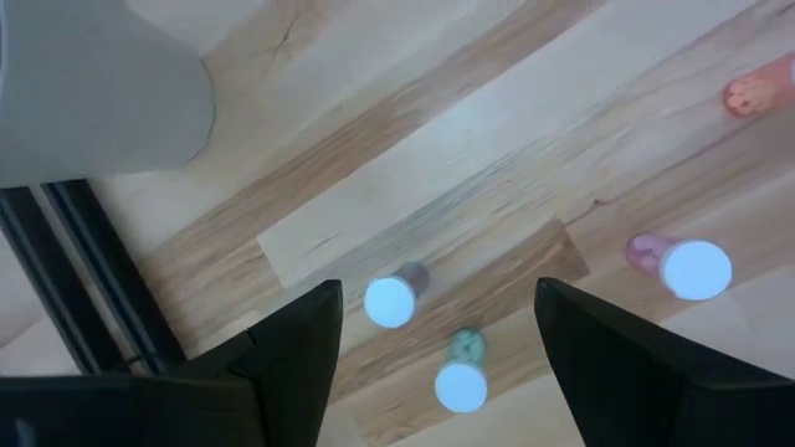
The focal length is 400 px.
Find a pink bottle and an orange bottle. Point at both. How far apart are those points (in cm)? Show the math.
Pink bottle: pixel (688, 262), depth ~ 17.5 cm
Orange bottle: pixel (760, 92), depth ~ 21.5 cm
Difference across the image ~ 11.1 cm
Depth difference = 21.5 - 17.5 = 4.0 cm
Distance = sqrt(difference across the image**2 + depth difference**2) = sqrt(11.1**2 + 4.0**2) = 11.8 cm
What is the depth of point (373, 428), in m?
0.28
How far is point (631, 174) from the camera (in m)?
0.23
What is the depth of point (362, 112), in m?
0.27
